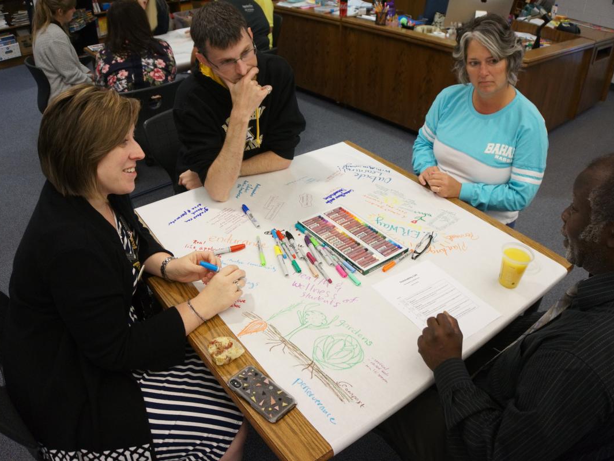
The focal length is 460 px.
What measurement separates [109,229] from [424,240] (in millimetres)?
918

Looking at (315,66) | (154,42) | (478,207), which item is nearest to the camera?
(478,207)

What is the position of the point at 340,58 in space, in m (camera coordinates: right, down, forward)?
(0.31, -1.60, 4.28)

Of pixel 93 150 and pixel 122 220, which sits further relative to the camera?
pixel 122 220

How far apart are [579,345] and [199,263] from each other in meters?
0.93

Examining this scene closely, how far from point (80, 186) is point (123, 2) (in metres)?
2.08

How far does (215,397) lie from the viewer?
1.24 metres

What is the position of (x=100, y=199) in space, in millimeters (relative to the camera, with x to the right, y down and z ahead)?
(-562, -83, 1241)

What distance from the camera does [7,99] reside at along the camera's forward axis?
458 cm

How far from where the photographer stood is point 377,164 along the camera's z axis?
189 cm

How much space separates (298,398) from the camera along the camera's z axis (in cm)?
98

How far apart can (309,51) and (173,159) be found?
283cm

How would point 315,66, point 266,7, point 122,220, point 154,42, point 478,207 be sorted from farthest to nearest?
point 315,66, point 266,7, point 154,42, point 478,207, point 122,220

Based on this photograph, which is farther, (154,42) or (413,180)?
(154,42)

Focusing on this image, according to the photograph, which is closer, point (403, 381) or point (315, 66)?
point (403, 381)

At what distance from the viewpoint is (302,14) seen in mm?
4391

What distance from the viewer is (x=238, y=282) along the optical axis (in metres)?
1.24

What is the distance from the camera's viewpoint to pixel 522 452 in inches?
35.0

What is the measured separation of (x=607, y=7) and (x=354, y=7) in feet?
8.65

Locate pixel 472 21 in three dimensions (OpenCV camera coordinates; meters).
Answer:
(0.64, -0.81, 1.79)

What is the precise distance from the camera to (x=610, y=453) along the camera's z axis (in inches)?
35.4

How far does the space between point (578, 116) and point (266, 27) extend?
297 centimetres

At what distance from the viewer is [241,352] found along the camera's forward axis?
3.53 feet
